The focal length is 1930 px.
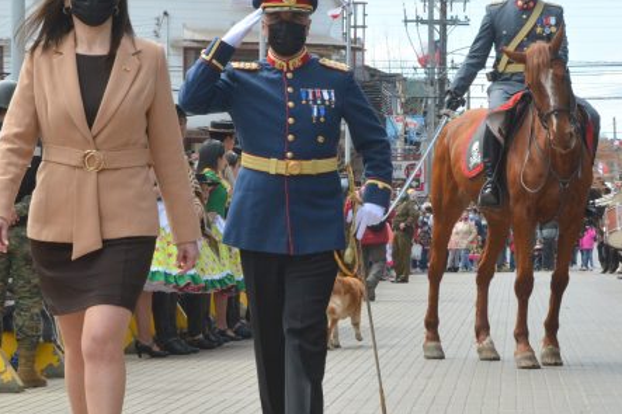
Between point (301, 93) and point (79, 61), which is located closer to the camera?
point (79, 61)

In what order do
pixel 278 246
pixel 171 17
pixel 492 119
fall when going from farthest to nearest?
1. pixel 171 17
2. pixel 492 119
3. pixel 278 246

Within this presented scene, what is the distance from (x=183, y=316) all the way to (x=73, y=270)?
11.0 m

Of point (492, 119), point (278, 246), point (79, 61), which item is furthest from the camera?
point (492, 119)

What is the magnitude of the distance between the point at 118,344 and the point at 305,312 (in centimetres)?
197

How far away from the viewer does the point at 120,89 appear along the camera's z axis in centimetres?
791

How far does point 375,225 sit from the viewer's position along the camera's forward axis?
1002 cm

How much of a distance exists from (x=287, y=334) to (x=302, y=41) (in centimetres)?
150

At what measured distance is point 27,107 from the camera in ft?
26.4

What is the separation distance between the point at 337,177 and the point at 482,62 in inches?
283

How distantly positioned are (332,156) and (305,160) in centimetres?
21

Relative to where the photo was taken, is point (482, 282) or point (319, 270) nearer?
point (319, 270)

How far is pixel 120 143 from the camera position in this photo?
795cm

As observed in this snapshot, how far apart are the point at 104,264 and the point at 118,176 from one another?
37cm

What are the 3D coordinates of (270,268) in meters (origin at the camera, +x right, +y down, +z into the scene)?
(-0.21, 0.31, 9.76)

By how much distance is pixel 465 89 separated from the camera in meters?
16.3

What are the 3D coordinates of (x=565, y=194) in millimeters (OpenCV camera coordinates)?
(2113, -105, 15989)

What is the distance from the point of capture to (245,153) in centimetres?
990

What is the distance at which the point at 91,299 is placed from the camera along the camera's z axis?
307 inches

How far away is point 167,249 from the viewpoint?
1687cm

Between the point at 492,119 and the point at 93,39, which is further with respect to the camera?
the point at 492,119

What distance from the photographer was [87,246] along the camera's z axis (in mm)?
7752

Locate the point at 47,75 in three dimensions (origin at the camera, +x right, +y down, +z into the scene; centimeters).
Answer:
(-109, -55, 800)
